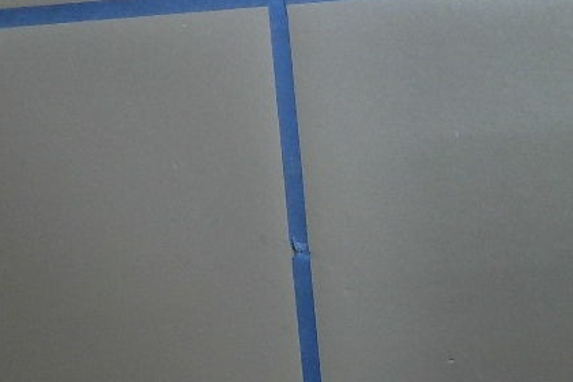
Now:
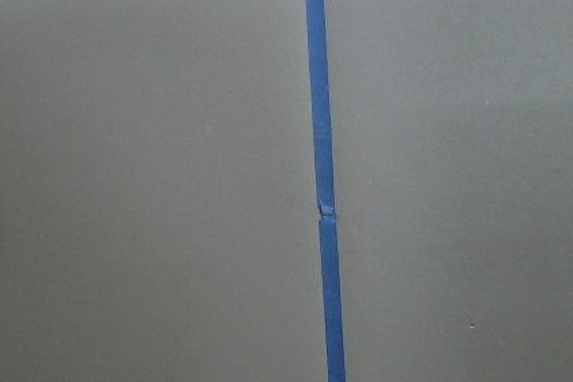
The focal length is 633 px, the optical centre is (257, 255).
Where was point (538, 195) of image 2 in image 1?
[511, 225]
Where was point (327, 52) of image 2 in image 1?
[294, 86]
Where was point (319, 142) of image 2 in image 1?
[289, 177]
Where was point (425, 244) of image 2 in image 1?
[401, 278]
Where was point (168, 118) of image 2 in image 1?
[132, 156]
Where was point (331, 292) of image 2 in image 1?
[307, 331]
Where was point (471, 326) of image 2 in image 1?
[451, 361]
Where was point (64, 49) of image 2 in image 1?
[21, 87]
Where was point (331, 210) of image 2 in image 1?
[304, 246]
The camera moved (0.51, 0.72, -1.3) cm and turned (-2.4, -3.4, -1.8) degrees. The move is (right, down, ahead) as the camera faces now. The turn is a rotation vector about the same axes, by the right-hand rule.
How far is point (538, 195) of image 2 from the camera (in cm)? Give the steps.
Match in image 1: (511, 225)
Lens distortion: small
Without the rotation = (511, 225) rotated by (2.4, 3.4, 1.8) degrees = (558, 206)
Disparity in x = 558 − 538 = 20 px
Pixels from centre = 558 − 257 = 301 px
Depth = (focal length × move right − pixels from centre × move ahead) / disparity = (633 × 0.51 − 301 × (-1.3)) / 20 = (322.83 − (-391.3)) / 20 = 714.13 / 20 = 35.7 cm
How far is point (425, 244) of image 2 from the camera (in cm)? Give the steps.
Match in image 1: (401, 278)
Lens distortion: small
Without the rotation = (401, 278) rotated by (2.4, 3.4, 1.8) degrees = (441, 257)
Disparity in x = 441 − 425 = 16 px
Pixels from centre = 441 − 257 = 184 px
Depth = (focal length × move right − pixels from centre × move ahead) / disparity = (633 × 0.51 − 184 × (-1.3)) / 16 = (322.83 − (-239.2)) / 16 = 562.03 / 16 = 35.1 cm
